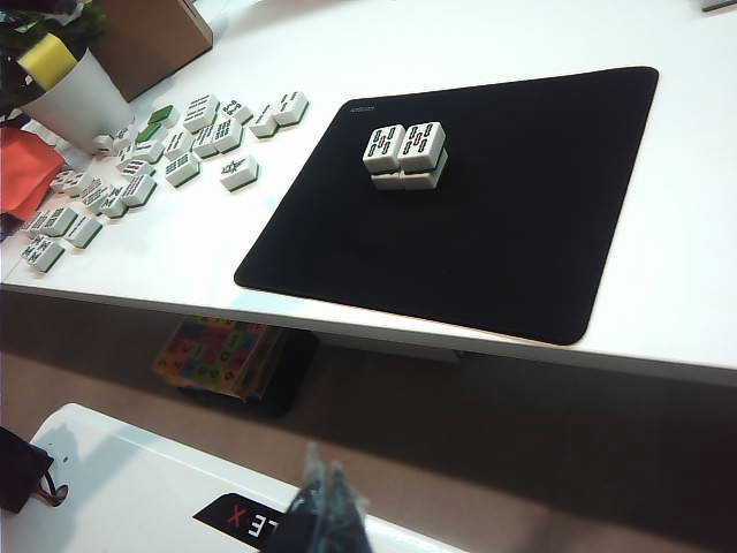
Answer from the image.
How far must I translate sideways so my jaws align with the tiles seen at x=403, y=153? Report lengths in cm.
Answer:
right: 2.7 cm
Along the gripper's forward direction, how far do the fingertips have left to the tiles seen at x=403, y=153? Report lengths in cm.
Answer:
about 40.9 cm
